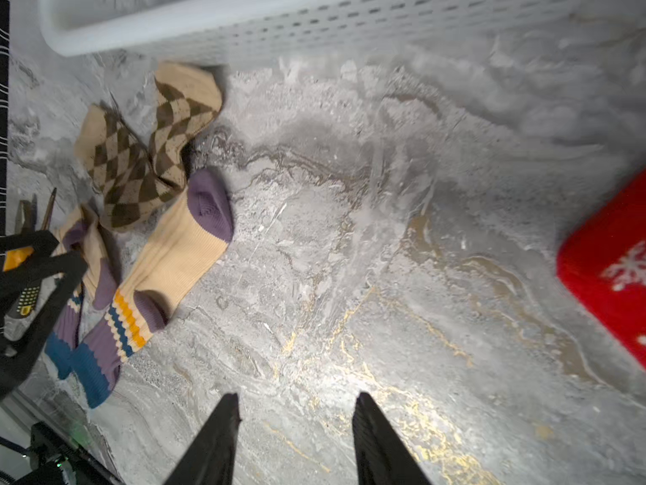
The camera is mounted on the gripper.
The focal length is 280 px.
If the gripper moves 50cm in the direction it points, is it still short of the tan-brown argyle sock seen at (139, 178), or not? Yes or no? No
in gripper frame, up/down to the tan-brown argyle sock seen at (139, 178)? Up 2.1cm
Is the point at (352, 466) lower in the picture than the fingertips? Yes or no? Yes
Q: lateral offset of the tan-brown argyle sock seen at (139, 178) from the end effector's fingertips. Left 16.1cm
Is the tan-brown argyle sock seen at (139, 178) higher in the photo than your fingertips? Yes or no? Yes
